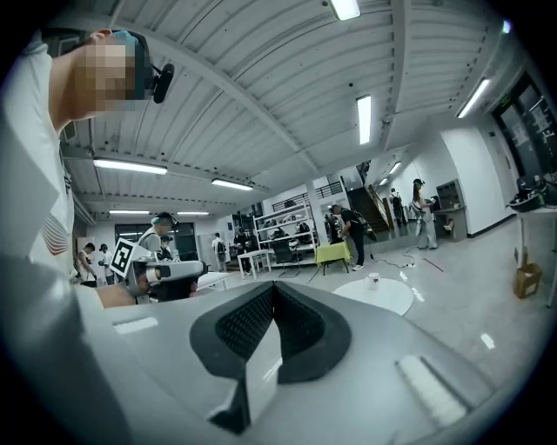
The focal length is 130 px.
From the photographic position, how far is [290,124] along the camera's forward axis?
1.078 metres

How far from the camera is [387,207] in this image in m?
2.172

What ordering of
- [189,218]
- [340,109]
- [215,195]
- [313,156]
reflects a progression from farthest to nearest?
[189,218], [215,195], [313,156], [340,109]

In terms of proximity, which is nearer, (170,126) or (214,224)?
(170,126)

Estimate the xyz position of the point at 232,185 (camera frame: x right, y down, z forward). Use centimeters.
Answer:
(-62.7, -47.6, 169.4)

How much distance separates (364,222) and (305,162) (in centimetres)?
116.6

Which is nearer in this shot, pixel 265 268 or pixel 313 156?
pixel 313 156

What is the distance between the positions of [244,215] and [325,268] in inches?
82.61

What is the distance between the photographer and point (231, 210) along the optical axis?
9.250 ft

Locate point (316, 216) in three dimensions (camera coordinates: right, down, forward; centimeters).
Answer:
(62.5, -6.7, 218.9)

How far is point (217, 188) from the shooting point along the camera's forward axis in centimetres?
199.1

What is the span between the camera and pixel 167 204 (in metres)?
2.020

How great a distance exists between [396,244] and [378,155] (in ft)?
4.490

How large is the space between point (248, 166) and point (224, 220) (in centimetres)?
174.1

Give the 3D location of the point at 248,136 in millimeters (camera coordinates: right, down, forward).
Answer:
(-298, -810, 1132)

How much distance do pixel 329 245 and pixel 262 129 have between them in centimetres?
146.5

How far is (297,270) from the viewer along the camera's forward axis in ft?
6.657

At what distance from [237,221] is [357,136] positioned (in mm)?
2765

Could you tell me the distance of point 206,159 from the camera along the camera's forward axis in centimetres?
128.4

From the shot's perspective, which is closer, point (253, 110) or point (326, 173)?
point (253, 110)

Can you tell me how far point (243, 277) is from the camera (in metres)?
2.116

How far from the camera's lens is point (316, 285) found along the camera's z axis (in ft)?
4.457

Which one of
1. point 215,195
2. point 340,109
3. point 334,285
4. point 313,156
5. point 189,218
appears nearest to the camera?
point 340,109
